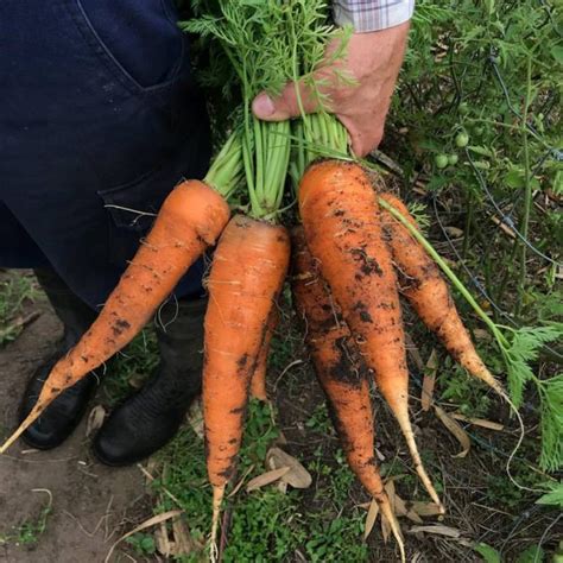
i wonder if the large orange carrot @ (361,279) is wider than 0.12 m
Nope
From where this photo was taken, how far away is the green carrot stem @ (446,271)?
Approx. 32.9 in
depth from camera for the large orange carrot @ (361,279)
Approx. 33.4 in
